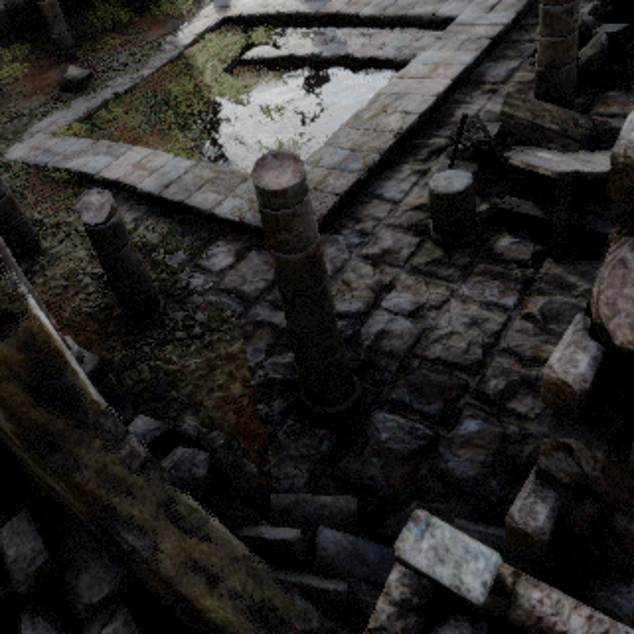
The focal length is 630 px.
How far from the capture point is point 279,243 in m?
6.07

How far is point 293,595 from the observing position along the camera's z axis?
17.9ft

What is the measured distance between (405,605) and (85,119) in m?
15.2

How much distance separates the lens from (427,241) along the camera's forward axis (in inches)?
390

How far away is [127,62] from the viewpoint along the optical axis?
17491mm

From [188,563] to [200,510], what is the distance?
1.52ft

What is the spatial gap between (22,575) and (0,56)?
1766cm

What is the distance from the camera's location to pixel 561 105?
11.3 meters

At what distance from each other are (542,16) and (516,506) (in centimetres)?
881

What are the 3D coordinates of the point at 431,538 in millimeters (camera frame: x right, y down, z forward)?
(559, 1149, 3632)

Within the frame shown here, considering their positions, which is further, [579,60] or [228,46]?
[228,46]

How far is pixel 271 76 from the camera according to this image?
16045 millimetres

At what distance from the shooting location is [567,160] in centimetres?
940

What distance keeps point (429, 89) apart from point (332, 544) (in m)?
9.32

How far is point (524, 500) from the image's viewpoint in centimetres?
425

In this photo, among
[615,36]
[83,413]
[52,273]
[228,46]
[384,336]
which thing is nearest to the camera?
[83,413]

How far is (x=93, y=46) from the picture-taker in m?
18.1

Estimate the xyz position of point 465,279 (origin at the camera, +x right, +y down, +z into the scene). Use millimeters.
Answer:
(1927, -563, 9196)

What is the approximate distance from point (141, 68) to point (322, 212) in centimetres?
1007

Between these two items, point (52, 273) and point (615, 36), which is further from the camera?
point (615, 36)

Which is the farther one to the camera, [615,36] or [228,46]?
[228,46]

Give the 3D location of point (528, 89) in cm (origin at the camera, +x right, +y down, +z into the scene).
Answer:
(380, -429, 1245)

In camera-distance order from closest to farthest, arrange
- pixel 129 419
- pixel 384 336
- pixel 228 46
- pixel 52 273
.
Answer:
pixel 129 419 → pixel 384 336 → pixel 52 273 → pixel 228 46
